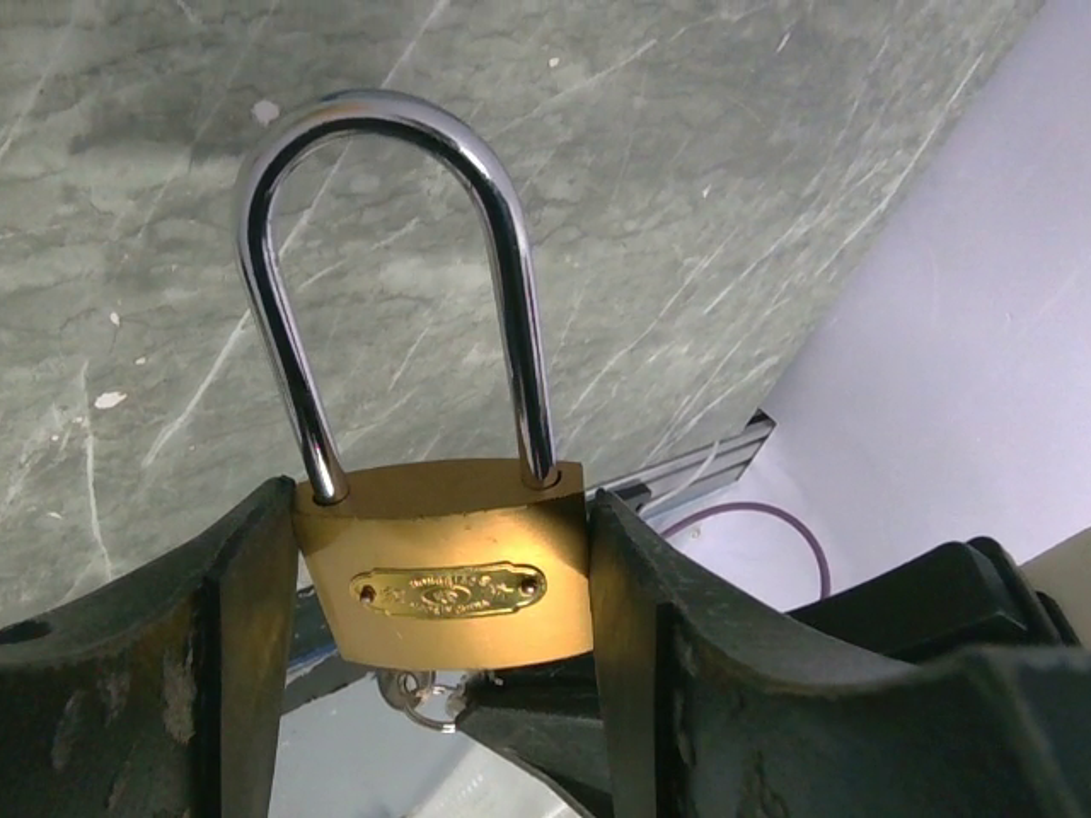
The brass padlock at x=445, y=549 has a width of 45 mm.
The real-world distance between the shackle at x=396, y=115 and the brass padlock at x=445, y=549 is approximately 75 mm.
